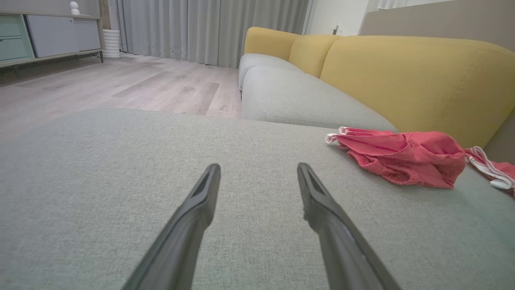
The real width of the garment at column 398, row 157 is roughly 7 centimetres.
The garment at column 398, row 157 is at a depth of 28 centimetres.
